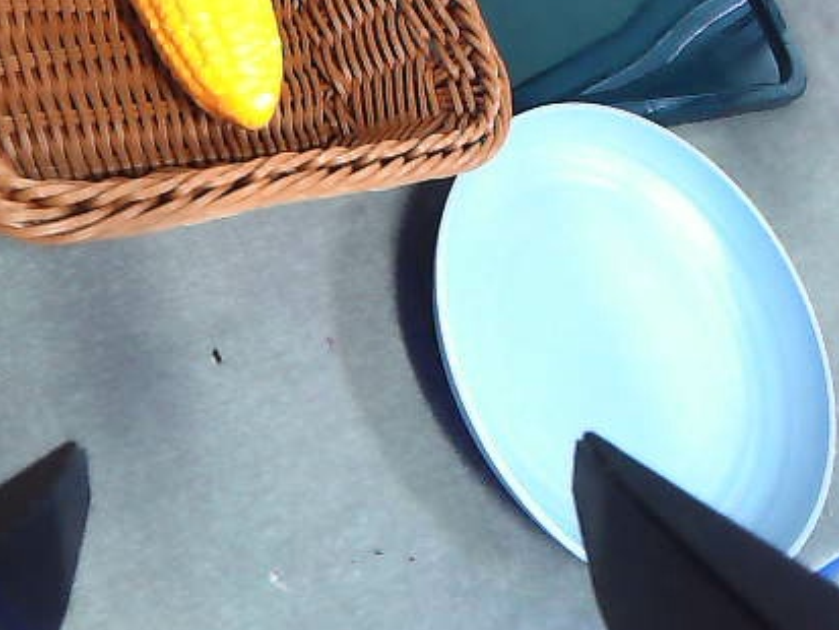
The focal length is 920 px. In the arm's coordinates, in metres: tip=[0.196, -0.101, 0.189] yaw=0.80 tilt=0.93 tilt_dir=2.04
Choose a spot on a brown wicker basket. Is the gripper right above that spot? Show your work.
Brown wicker basket: pixel (45, 122)
Spot straight below the gripper: (91, 617)
Gap right in the picture ≈ -0.038 m
Gap up in the picture ≈ 0.146 m
Picture right, in the arm's axes = (cos(yaw), sin(yaw)) = (cos(0.80), sin(0.80)) = (0.697, 0.717)
Picture up, in the arm's axes = (-sin(yaw), cos(yaw)) = (-0.717, 0.697)
Move = gap right · picture right + gap up · picture up = -0.038 · (0.697, 0.717) + 0.146 · (-0.717, 0.697) = (-0.131, 0.075) m
Target = tip + move = (0.196, -0.101) + (-0.131, 0.075) = (0.065, -0.026) m
Distance to move = √((-0.131)² + 0.075²) = 0.151 m
Lined up (within 0.02 m)? 0.151 ≥ 0.02, so no
